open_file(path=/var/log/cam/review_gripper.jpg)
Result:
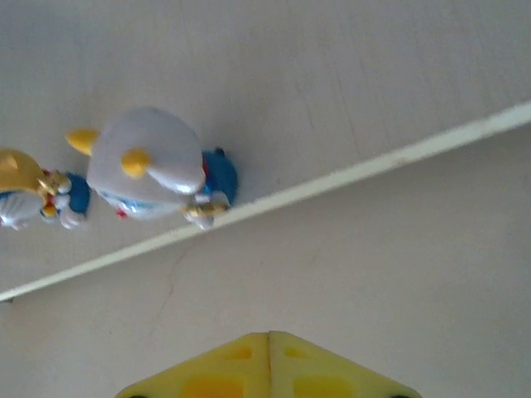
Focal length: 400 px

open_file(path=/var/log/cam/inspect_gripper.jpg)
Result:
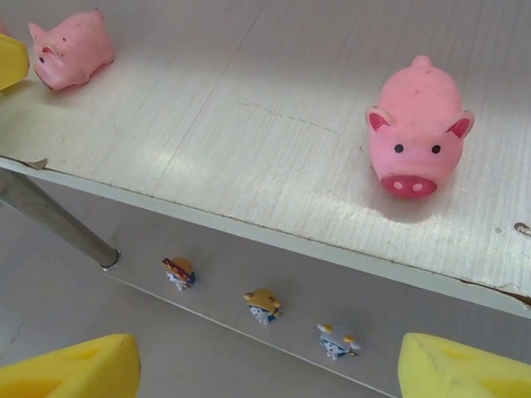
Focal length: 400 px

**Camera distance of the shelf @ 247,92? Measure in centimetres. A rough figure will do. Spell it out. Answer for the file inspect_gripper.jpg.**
Nineteen centimetres.

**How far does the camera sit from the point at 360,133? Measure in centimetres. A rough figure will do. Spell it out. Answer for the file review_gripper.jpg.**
Ten centimetres.

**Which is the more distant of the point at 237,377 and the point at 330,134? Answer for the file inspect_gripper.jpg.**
The point at 237,377.

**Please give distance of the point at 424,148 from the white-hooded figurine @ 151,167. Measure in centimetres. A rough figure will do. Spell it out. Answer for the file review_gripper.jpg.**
Six centimetres.

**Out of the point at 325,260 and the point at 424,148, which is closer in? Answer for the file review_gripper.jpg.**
The point at 424,148.

